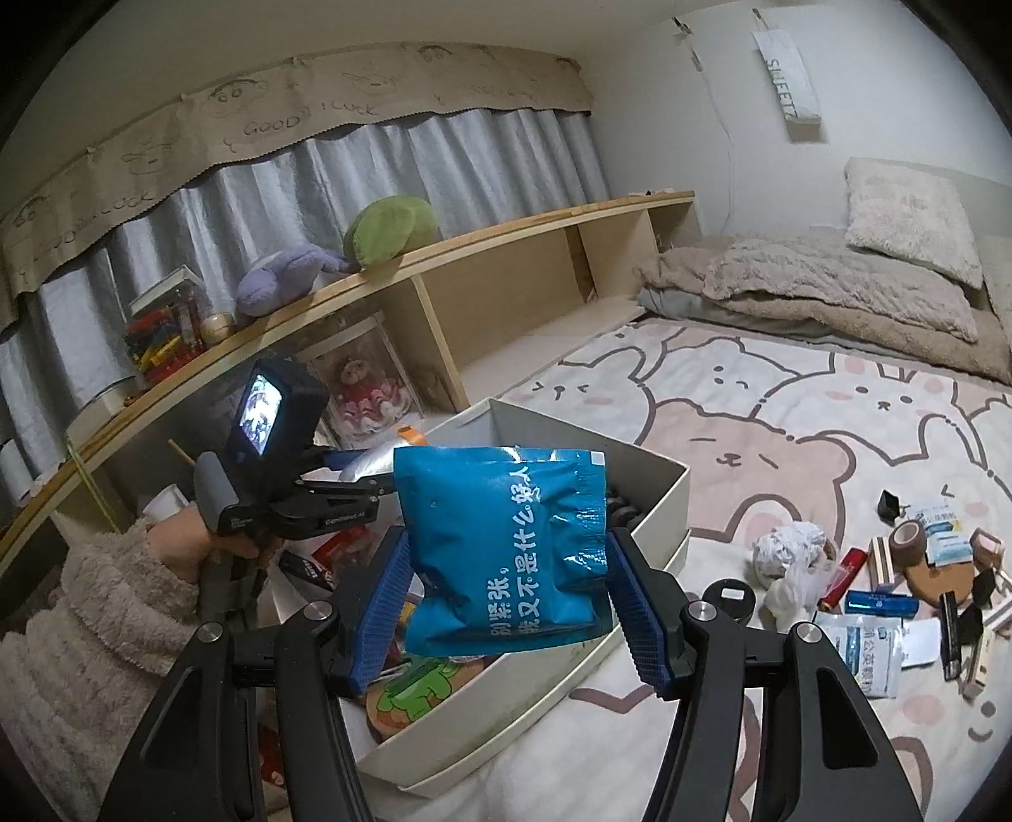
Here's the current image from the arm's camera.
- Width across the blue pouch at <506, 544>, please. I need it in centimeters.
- 5.7 centimetres
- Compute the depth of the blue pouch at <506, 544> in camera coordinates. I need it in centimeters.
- 10.4 centimetres
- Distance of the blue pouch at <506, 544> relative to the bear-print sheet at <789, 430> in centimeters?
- 51.7 centimetres
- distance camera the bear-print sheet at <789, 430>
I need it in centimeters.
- 44.2 centimetres
